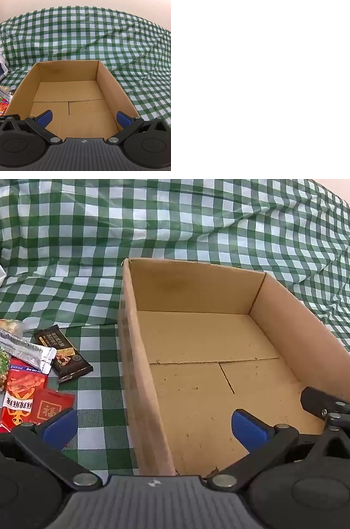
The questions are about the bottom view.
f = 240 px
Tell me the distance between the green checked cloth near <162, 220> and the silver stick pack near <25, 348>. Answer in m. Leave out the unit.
0.444
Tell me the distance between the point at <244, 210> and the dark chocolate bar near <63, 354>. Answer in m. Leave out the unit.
0.608
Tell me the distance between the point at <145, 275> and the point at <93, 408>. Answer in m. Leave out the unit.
0.223
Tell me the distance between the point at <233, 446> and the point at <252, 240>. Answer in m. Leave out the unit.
0.593
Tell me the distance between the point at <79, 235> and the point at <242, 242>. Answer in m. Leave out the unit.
0.449
